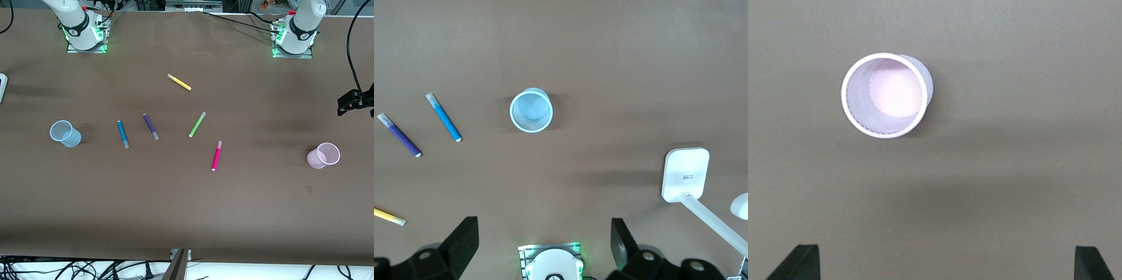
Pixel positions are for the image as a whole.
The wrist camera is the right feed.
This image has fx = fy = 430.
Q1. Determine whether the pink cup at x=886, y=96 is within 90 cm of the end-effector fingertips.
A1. yes

